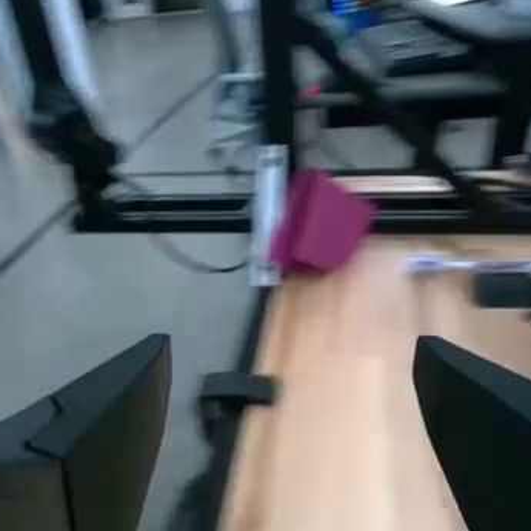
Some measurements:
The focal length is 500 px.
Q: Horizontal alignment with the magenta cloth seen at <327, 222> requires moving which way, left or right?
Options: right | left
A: right
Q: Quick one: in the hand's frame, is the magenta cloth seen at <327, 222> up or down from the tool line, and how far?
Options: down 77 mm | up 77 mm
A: down 77 mm
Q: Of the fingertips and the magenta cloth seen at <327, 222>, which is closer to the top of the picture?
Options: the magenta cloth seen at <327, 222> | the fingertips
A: the magenta cloth seen at <327, 222>
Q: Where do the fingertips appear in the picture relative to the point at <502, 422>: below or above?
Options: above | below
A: above
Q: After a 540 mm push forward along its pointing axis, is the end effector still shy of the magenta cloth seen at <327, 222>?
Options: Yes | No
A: No
